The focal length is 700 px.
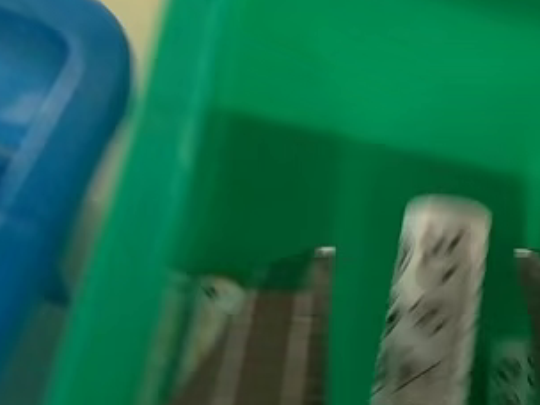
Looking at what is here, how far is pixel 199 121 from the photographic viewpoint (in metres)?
0.121

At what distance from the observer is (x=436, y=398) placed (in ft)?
0.505

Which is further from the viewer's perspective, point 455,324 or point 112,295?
point 455,324

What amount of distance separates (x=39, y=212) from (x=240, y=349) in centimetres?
6.8

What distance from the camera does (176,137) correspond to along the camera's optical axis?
0.386 ft

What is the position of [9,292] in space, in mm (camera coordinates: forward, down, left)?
(117, 15, 42)

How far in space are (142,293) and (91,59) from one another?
0.176 ft

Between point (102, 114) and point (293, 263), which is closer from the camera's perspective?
point (293, 263)

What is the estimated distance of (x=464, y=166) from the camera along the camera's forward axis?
204 mm

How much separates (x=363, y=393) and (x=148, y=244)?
0.289 feet

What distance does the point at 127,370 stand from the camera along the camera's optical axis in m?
0.101

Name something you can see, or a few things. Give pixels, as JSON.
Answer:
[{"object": "green bin", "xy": [292, 70]}]

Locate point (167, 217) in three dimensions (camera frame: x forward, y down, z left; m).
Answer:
(0.112, 0.002, 0.016)

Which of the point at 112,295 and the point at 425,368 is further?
the point at 425,368

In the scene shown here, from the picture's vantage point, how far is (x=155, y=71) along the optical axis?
0.122 metres

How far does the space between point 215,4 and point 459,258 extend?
82mm

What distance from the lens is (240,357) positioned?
0.067 metres

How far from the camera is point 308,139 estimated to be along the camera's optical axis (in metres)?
0.195
